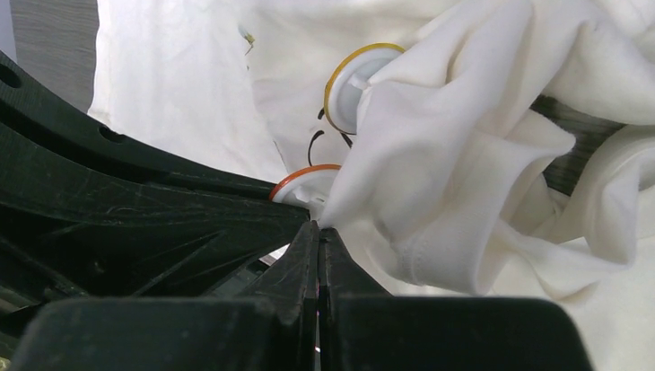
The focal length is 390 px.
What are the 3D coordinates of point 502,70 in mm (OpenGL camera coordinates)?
(57, 38, -127)

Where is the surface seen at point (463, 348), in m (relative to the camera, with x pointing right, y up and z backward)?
(0.011, -0.013, -0.032)

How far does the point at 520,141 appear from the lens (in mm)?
140

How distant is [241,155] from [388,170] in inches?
7.16

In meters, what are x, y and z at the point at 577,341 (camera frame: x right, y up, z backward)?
(0.021, -0.013, -0.033)

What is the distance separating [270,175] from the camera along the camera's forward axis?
27.5 centimetres

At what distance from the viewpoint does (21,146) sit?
10.3 centimetres

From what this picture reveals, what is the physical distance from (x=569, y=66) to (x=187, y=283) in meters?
0.166

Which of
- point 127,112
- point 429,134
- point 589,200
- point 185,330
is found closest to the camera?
point 185,330

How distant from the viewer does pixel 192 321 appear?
33 mm

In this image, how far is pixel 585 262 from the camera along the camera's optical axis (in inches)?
5.29

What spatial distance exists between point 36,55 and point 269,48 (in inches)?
17.77

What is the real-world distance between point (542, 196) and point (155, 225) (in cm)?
15.5

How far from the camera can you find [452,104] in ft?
0.410

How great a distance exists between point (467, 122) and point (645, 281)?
0.103 meters

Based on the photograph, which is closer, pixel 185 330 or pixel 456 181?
pixel 185 330

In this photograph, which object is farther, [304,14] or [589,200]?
[304,14]

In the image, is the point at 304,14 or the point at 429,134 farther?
the point at 304,14

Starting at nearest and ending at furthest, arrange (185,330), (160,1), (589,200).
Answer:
(185,330)
(589,200)
(160,1)

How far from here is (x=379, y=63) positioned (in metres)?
0.153

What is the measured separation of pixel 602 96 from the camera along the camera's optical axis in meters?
0.135

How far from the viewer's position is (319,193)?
6.40 inches

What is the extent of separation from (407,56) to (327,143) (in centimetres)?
7.3
